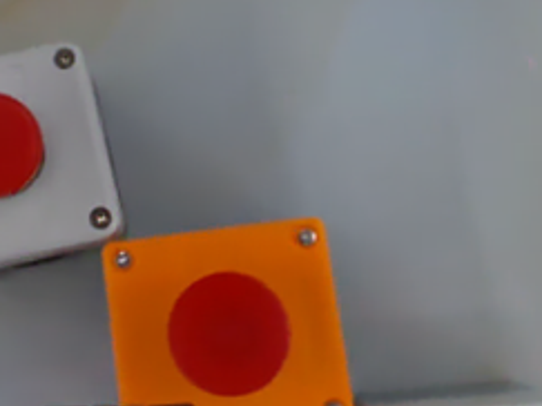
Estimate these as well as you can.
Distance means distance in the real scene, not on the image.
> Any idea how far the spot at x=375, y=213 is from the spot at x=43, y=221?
5.7 inches.
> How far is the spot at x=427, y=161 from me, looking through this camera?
16.8 inches.
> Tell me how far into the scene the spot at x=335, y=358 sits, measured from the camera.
13.8 inches.
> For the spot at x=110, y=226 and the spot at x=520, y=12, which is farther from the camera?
The spot at x=520, y=12.
